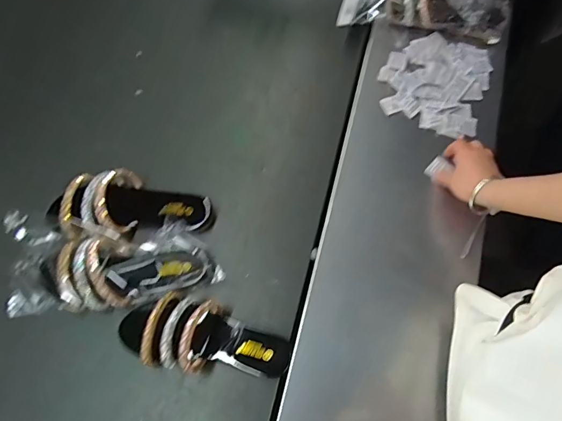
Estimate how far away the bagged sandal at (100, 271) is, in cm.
61.5
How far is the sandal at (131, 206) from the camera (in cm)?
62.7
